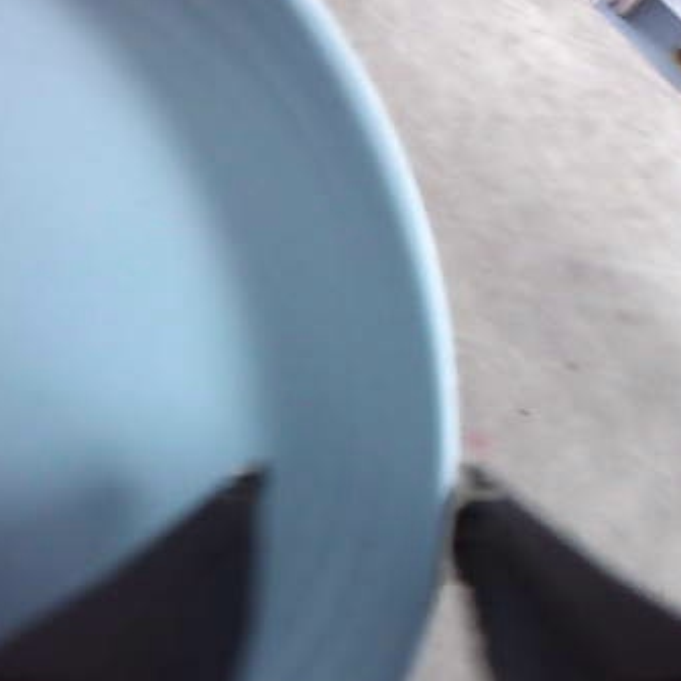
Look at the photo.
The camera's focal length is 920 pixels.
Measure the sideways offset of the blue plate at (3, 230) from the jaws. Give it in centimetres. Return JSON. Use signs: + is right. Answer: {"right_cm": -6.6}
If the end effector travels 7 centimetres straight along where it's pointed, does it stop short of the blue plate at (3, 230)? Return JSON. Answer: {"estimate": false}
